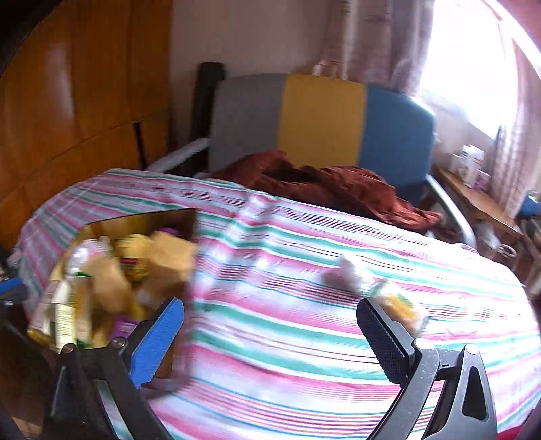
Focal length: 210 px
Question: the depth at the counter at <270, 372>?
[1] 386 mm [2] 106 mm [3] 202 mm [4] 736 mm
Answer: [3]

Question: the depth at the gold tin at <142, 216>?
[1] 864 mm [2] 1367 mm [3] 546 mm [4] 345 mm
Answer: [4]

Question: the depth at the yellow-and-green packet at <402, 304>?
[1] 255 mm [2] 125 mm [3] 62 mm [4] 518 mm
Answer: [1]

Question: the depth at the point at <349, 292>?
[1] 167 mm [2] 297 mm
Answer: [2]

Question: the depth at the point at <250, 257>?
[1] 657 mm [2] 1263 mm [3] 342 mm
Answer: [3]

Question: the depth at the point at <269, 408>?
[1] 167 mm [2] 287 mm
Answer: [1]

